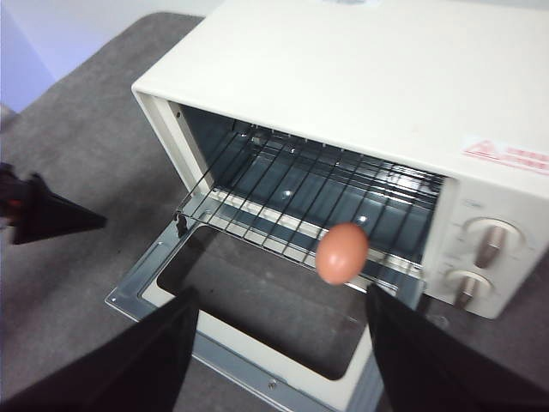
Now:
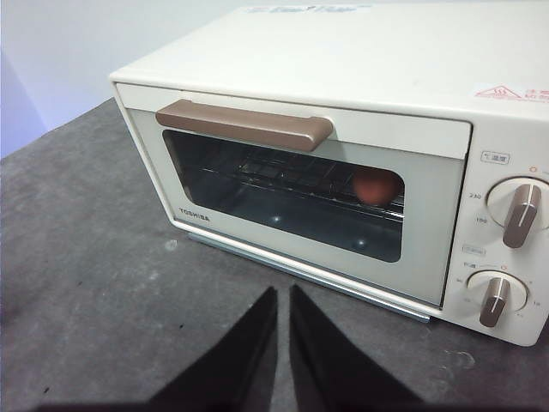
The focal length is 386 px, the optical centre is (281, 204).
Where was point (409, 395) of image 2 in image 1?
on the gripper
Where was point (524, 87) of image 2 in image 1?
[506, 143]
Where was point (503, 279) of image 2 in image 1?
[473, 278]
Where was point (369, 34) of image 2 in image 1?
[376, 47]
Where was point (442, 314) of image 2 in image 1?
[425, 290]
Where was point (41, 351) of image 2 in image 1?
[98, 313]
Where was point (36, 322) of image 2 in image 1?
[88, 287]
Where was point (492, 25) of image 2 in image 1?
[492, 45]
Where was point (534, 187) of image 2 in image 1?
[501, 229]
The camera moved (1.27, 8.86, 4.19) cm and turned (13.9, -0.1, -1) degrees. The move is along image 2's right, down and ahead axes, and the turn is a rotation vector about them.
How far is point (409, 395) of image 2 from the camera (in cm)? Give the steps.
Match in image 1: it moves with the camera, so can't triangulate
Depth by eye ≈ 6.7 cm
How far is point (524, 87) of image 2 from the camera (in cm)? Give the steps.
Match in image 1: (506, 143)
Lens distortion: small
Without the rotation = (506, 143) rotated by (-13.9, 0.1, 1) degrees = (505, 241)
Disparity in y = 241 - 87 = 154 px
Pixels from centre = 241 - 204 = 37 px
Depth = (focal length * move down - pixels from centre * move ahead) / disparity = (386 * 8.86 - 37 * 4.19) / 154 = (3419.96 - 155.03) / 154 = 3264.93 / 154 = 21.2 cm
